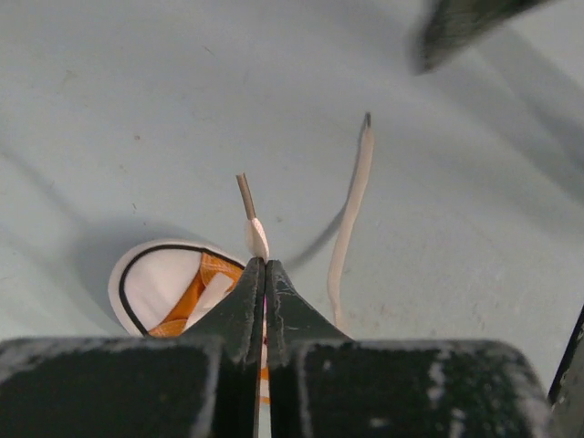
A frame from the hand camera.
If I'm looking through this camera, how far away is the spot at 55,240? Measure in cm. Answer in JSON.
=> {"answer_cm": 28.1}
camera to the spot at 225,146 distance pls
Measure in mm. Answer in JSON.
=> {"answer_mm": 338}
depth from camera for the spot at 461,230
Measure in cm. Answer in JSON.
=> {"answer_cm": 40.3}
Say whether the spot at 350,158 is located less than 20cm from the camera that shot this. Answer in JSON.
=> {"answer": false}
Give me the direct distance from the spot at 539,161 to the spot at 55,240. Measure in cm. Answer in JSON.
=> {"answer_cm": 49.6}
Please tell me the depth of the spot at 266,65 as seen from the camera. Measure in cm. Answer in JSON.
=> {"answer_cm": 36.5}
